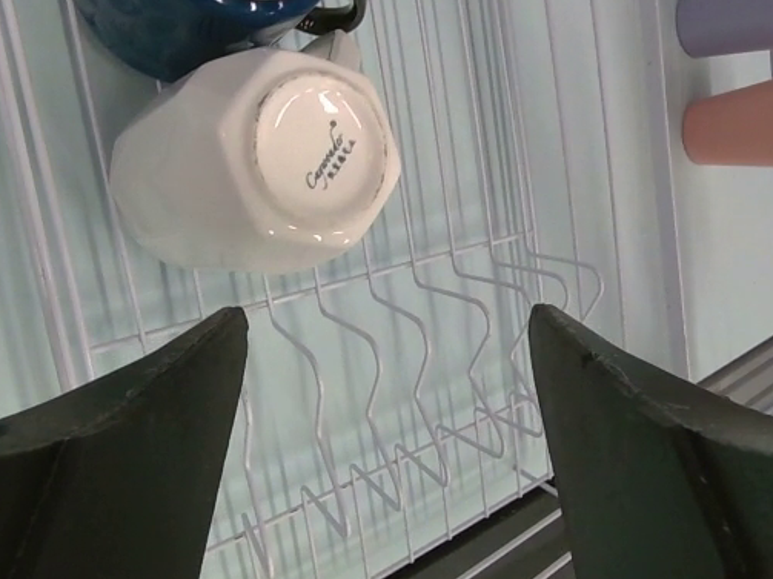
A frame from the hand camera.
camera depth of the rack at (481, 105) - 39.9 centimetres
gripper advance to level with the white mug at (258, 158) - 4.6 centimetres
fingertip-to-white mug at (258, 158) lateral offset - 3.6 centimetres to the left
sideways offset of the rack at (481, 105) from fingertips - 6.1 centimetres to the right
